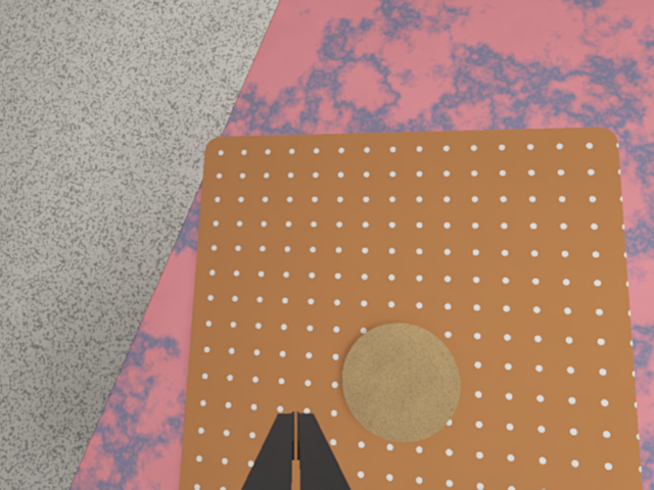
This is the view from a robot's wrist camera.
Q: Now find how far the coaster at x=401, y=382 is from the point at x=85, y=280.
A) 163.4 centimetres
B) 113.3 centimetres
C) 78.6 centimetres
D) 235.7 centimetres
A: B)
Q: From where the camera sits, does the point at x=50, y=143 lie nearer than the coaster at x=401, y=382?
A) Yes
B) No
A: B)
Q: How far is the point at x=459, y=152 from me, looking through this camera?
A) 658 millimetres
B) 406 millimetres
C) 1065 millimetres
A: B)
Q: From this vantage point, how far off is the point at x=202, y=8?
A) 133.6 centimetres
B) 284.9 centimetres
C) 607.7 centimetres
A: A)
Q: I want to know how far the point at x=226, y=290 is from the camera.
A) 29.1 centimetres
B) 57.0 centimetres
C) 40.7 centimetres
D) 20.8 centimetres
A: C)
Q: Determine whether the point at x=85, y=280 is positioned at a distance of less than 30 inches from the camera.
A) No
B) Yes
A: A)
